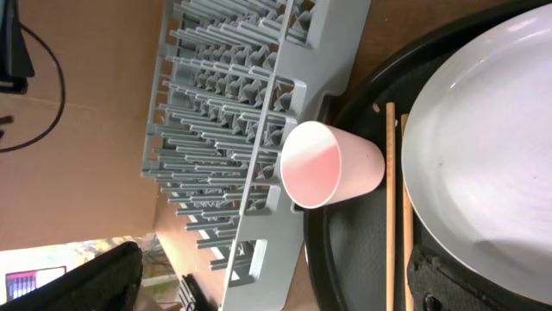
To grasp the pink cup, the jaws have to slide right.
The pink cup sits 292 millimetres from the camera.
